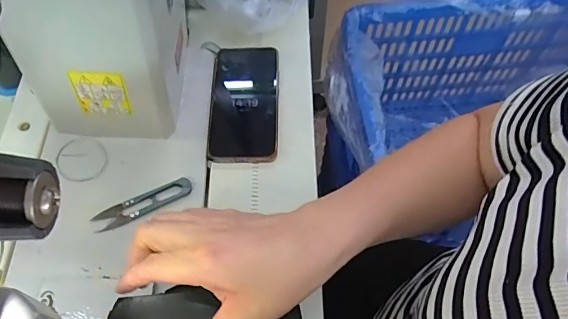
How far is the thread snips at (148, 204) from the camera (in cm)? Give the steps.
Edges: (92, 222), (189, 179)
Physical size ≈ 10.7 cm
Apparent size = √((189 - 92)² + (222 - 179)²) = 106 px
Focal length ≈ 420 px
Distance = focal length × physical size / apparent size = 420 × 10.7 / 106 = 42.4 cm
